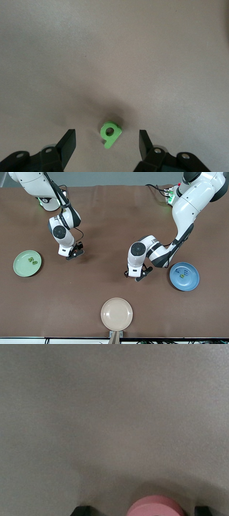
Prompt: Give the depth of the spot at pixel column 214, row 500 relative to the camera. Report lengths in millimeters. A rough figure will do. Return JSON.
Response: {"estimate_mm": 145}

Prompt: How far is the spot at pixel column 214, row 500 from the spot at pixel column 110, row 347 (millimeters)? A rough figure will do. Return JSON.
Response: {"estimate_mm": 95}

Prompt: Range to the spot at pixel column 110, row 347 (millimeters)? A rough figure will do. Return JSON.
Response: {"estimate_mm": 134}

